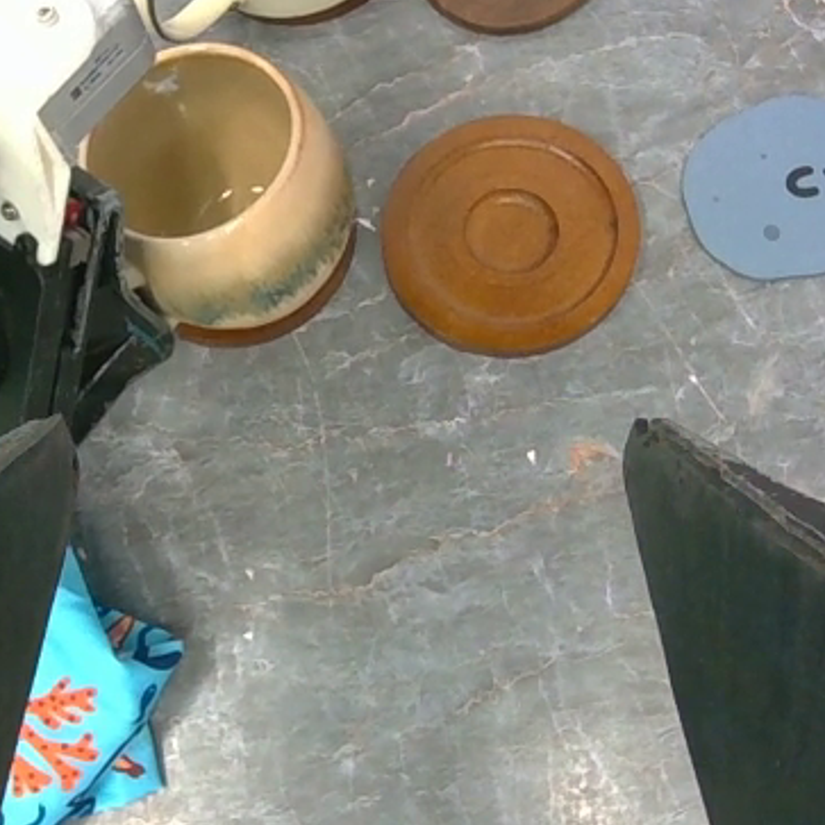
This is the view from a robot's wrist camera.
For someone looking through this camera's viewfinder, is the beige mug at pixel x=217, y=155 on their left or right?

left

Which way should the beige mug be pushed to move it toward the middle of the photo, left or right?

right

